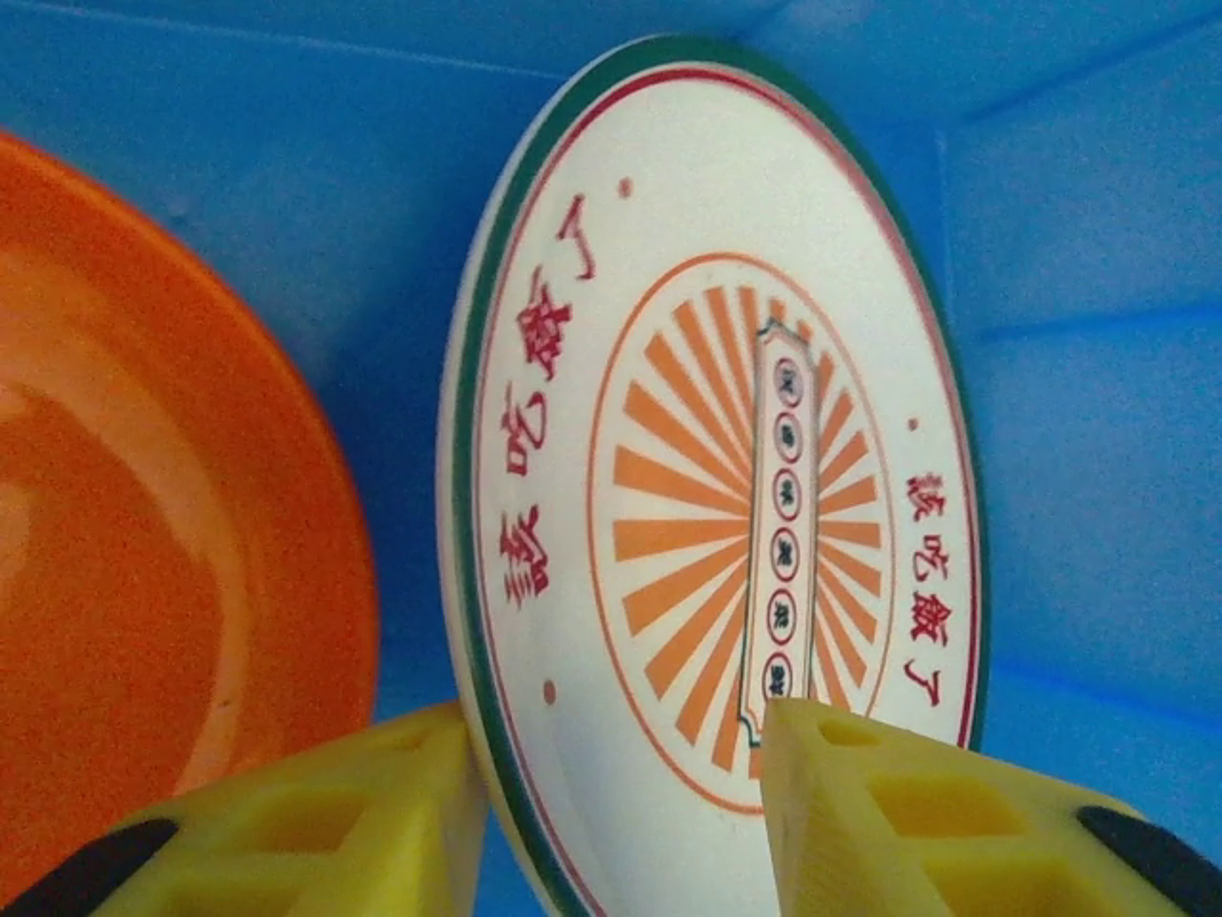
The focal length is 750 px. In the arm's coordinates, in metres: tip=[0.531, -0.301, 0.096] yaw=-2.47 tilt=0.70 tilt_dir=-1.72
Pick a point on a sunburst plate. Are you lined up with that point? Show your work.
Sunburst plate: at (764, 440)
Where the gripper would land if lowered straight down: (571, 705)
Error right in the image ≈ 0.052 m
Error up in the image ≈ 0.038 m
Image right, in the arm's axes = (cos(yaw), sin(yaw)) = (cos(-2.47), sin(-2.47)) = (-0.783, -0.622)
Image up, in the arm's axes = (-sin(yaw), cos(yaw)) = (0.622, -0.783)
Move = error right * image right + error up * image up = 0.052 * (-0.783, -0.622) + 0.038 * (0.622, -0.783) = (-0.017, -0.062) m
Goal = tip + move = (0.531, -0.301) + (-0.017, -0.062) = (0.514, -0.363) m
Distance to move = sqrt((-0.017)^2 + (-0.062)^2) = 0.064 m
Lined up (within 0.02 m)? 0.064 >= 0.02, so no
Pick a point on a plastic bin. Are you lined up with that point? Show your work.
Plastic bin: at (1070, 287)
Where the gripper would land if lowered straight down: (571, 705)
Error right in the image ≈ 0.141 m
Error up in the image ≈ 0.074 m
Image right, in the arm's axes = (cos(yaw), sin(yaw)) = (cos(-2.47), sin(-2.47)) = (-0.783, -0.622)
Image up, in the arm's axes = (-sin(yaw), cos(yaw)) = (0.622, -0.783)
Move = error right * image right + error up * image up = 0.141 * (-0.783, -0.622) + 0.074 * (0.622, -0.783) = (-0.064, -0.146) m
Goal = tip + move = (0.531, -0.301) + (-0.064, -0.146) = (0.467, -0.447) m
Distance to move = sqrt((-0.064)^2 + (-0.146)^2) = 0.159 m
Lined up (within 0.02 m)? 0.159 >= 0.02, so no
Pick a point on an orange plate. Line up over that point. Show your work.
Orange plate: at (155, 575)
Where the gripper would land if lowered straight down: (571, 705)
Error right in the image ≈ -0.052 m
Error up in the image ≈ 0.018 m
Image right, in the arm's axes = (cos(yaw), sin(yaw)) = (cos(-2.47), sin(-2.47)) = (-0.783, -0.622)
Image up, in the arm's axes = (-sin(yaw), cos(yaw)) = (0.622, -0.783)
Move = error right * image right + error up * image up = -0.052 * (-0.783, -0.622) + 0.018 * (0.622, -0.783) = (0.052, 0.018) m
Goal = tip + move = (0.531, -0.301) + (0.052, 0.018) = (0.583, -0.283) m
Distance to move = sqrt(0.052^2 + 0.018^2) = 0.055 m
Already lined up (within 0.02 m)? 0.055 >= 0.02, so no
